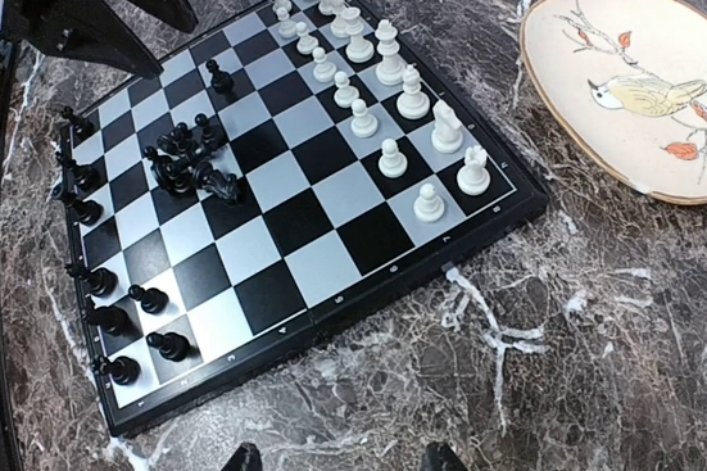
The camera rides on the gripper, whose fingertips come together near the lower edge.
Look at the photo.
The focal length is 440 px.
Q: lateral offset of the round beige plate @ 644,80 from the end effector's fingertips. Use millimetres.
right: 209 mm
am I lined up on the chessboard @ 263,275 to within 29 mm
no
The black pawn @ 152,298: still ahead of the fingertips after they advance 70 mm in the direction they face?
yes
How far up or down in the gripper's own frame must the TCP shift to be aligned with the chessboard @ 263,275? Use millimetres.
down: 31 mm
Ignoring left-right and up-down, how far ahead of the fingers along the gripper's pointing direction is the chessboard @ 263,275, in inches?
5.6 in
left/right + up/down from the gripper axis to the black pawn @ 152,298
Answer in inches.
left: 4.3 in / down: 1.8 in
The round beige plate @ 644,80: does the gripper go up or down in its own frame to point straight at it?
up
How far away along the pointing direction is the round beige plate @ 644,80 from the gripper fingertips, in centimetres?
20.4 cm
